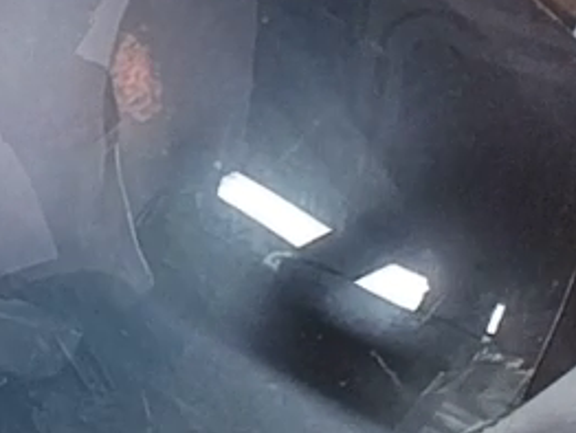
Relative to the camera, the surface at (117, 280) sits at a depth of 4.8 inches.
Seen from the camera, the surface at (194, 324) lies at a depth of 4.6 inches.
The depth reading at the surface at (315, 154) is 3.9 inches.
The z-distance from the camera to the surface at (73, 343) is 5.3 inches.
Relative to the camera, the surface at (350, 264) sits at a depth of 3.9 inches.
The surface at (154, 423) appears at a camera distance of 5.1 inches.
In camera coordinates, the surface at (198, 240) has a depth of 4.4 inches.
